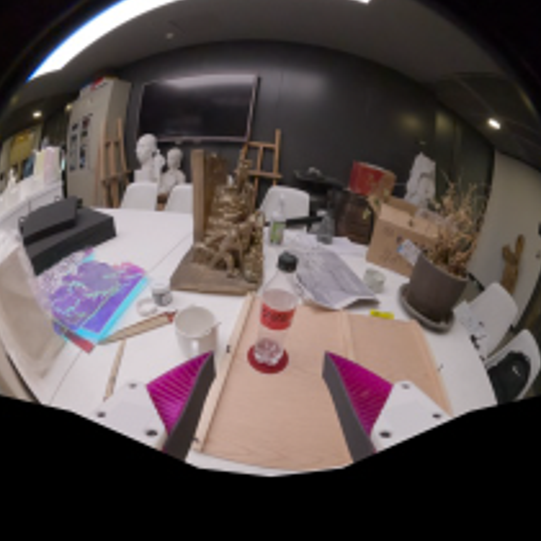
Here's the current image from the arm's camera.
The distance separating the red coaster at (271, 369) and the iridescent sheet at (91, 297) is roughly 20.2 inches.
Of the spot at (161, 315) and the wooden model at (230, 238), the one farther from the camera is the wooden model at (230, 238).
The image puts the iridescent sheet at (91, 297) at a depth of 18.3 inches.
The distance between the lens and the red coaster at (271, 369) is 17.1 inches.
Of the dark bowl at (436, 292) and the tan board at (271, 410), the one with the larger depth is the dark bowl.
The camera is separated from the spot at (379, 292) by 29.9 inches.
The range from the camera to the spot at (261, 189) is 96.3 inches.
